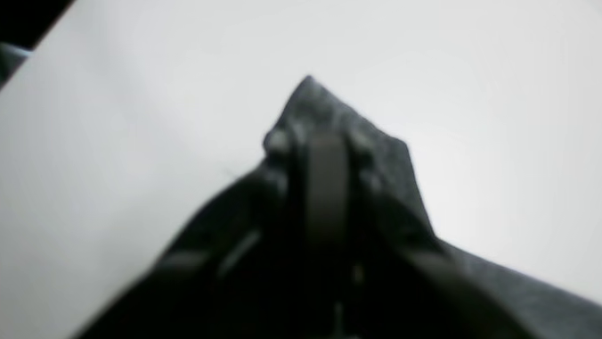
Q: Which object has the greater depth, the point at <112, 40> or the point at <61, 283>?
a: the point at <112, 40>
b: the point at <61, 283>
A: a: the point at <112, 40>
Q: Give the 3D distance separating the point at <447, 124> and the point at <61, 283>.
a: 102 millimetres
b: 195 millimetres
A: b: 195 millimetres
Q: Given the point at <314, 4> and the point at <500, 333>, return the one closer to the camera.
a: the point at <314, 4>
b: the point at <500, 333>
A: b: the point at <500, 333>
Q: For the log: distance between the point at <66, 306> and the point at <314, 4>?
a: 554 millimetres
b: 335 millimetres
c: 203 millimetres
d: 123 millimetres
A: c: 203 millimetres
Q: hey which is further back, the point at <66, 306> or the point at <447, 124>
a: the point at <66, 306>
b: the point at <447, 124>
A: b: the point at <447, 124>
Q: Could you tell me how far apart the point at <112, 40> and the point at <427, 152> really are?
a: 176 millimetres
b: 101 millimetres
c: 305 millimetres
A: a: 176 millimetres
